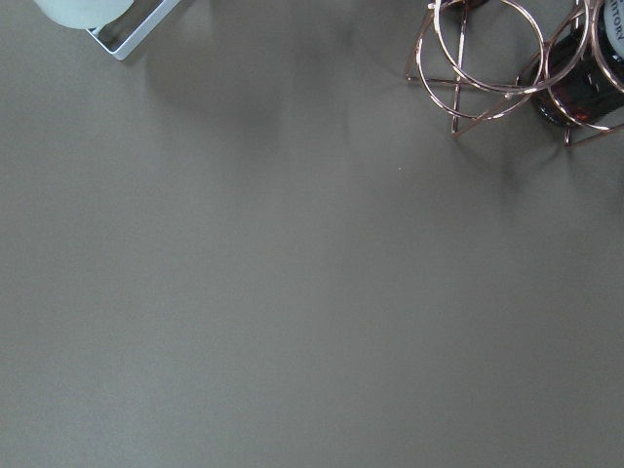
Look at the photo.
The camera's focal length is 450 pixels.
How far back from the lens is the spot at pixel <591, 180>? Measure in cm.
The camera is 36.1 cm from the spot at pixel <591, 180>.
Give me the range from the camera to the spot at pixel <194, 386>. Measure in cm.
Roughly 37.7 cm.
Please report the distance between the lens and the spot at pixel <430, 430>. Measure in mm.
It's roughly 368 mm from the lens.
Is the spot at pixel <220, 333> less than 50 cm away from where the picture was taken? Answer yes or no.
yes
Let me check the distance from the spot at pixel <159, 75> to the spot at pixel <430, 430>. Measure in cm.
Estimated: 36.8 cm.
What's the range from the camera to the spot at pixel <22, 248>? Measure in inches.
Close to 15.1 in.
